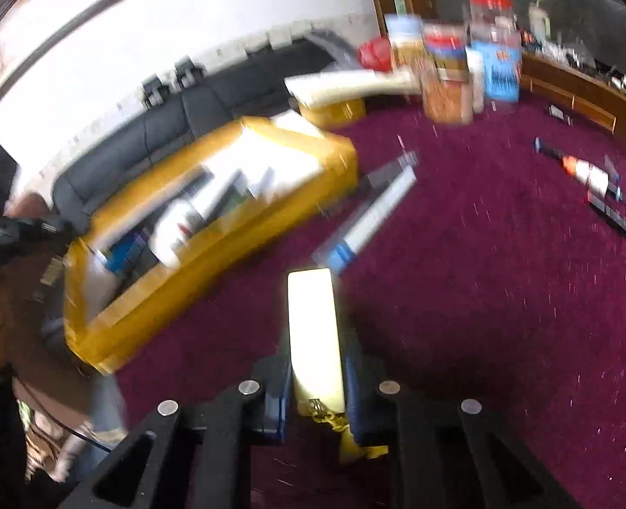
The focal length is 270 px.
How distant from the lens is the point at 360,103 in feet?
1.25

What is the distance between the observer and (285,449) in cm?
12.3

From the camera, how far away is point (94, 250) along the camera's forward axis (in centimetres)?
29.3

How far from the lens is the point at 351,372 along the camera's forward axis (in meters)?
0.08

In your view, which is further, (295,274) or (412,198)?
(412,198)

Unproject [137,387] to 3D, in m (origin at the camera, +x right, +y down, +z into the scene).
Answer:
(-0.144, 0.106, 0.164)

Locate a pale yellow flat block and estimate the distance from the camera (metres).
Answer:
[314,334], 0.099 metres

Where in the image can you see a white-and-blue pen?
(373, 216)

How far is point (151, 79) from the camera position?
96.1 cm

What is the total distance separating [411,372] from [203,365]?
0.14 metres

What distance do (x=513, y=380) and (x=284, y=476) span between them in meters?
0.15

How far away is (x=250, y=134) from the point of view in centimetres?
37.8

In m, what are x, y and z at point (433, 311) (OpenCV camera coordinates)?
(0.079, 0.037, 0.161)

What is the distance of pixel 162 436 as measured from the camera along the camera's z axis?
0.162 ft

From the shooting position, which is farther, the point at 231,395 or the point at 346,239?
the point at 346,239

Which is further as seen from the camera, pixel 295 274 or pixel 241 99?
pixel 241 99

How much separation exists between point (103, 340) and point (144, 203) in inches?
9.65

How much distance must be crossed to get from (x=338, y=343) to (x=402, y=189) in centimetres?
19.3

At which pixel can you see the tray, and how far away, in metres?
[216,251], 0.198 metres

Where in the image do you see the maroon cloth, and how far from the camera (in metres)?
(495,299), 0.153 metres

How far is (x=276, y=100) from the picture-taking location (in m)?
1.15
